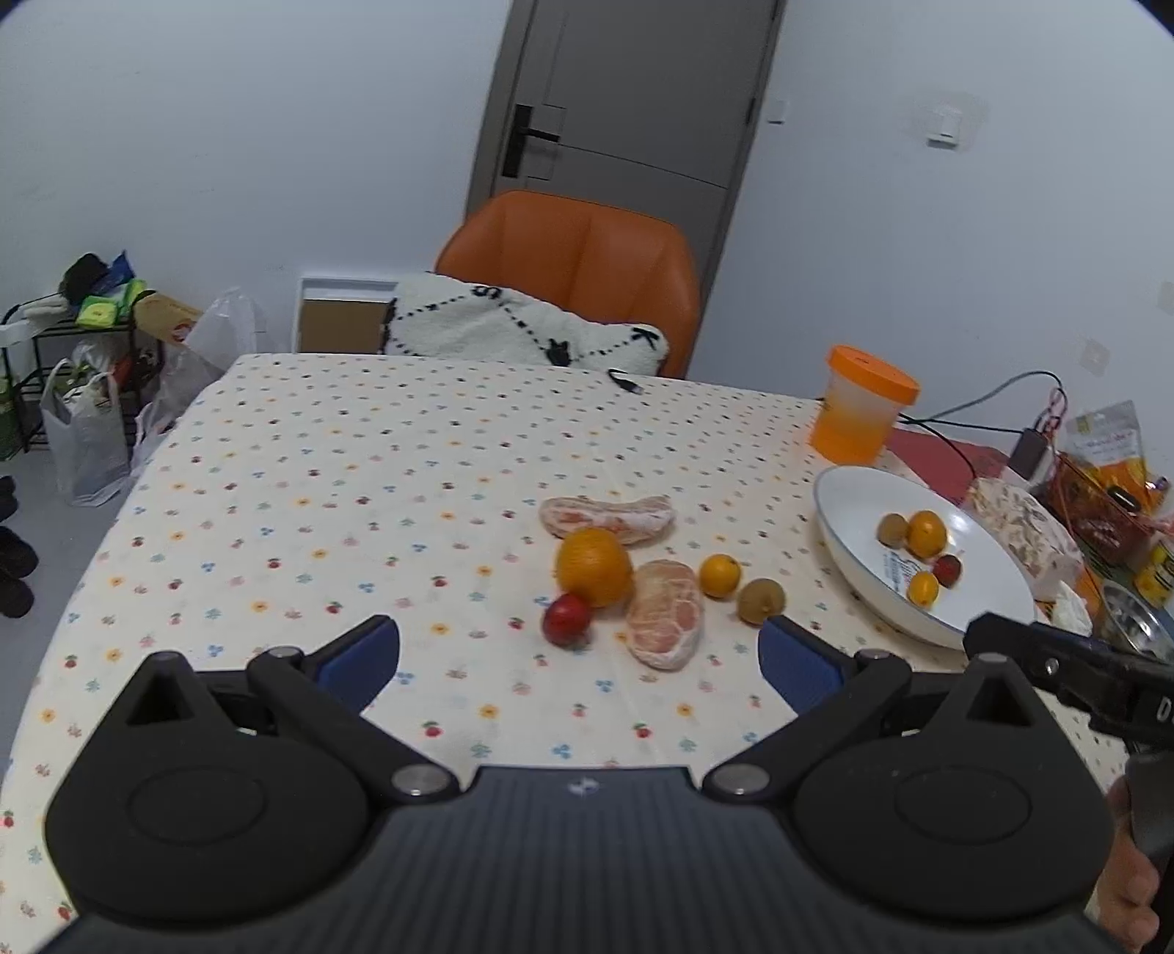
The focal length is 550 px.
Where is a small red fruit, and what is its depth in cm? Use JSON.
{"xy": [566, 618], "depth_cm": 24.3}
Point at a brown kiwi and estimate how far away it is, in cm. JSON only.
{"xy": [761, 599], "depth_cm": 28.0}
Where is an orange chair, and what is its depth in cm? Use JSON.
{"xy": [588, 263], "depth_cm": 94.6}
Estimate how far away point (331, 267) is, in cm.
144.9
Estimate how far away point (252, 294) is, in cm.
139.9
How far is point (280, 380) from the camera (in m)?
0.413
